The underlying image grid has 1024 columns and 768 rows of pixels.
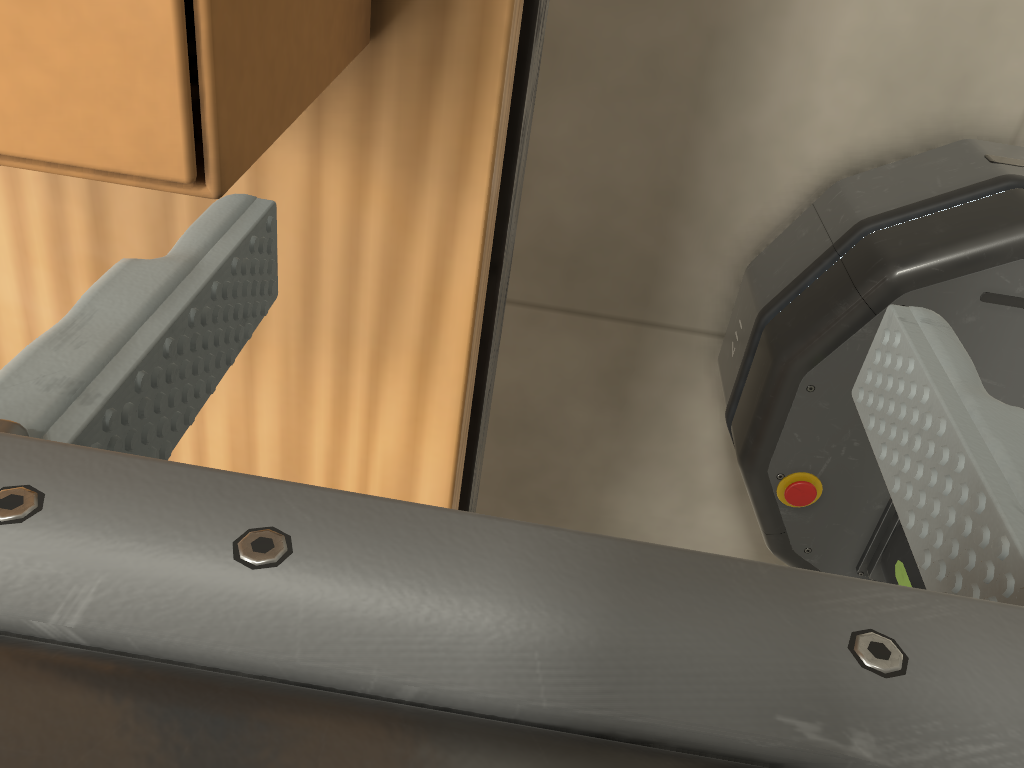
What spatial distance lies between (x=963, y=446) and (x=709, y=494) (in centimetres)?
120.9

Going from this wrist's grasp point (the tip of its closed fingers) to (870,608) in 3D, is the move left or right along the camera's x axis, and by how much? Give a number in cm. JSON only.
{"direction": "right", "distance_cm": 1.9}

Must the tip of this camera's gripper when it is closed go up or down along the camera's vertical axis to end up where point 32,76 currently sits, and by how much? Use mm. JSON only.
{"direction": "up", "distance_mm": 35}

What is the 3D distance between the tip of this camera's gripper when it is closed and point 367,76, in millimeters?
136

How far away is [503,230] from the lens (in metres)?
0.340

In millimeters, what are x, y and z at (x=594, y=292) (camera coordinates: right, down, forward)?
(106, -117, 1133)

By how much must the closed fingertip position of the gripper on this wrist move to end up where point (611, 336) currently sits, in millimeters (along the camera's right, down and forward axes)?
(120, -47, 1004)

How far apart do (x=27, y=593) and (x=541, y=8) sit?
30.4 centimetres

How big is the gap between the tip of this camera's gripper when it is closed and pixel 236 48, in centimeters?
7.3

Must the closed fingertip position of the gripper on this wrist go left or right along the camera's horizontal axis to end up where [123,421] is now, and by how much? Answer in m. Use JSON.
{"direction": "left", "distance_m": 0.060}

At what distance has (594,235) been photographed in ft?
3.576

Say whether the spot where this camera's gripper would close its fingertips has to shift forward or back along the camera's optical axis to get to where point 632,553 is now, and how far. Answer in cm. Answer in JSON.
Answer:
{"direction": "back", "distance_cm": 8.6}

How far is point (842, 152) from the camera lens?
39.64 inches

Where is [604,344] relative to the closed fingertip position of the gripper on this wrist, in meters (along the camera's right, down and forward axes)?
(0.112, -0.037, 1.012)

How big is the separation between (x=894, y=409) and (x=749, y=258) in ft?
3.222

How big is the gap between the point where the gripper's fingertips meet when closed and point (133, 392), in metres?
0.080

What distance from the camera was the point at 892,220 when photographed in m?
0.873

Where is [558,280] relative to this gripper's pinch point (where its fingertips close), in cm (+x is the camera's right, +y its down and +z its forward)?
(4.8, -11.6, 96.6)

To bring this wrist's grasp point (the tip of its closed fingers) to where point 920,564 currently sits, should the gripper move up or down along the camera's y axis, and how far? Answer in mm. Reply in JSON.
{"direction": "down", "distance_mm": 42}

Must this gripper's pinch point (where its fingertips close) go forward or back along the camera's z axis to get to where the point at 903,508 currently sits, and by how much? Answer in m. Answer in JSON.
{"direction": "back", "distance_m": 0.025}
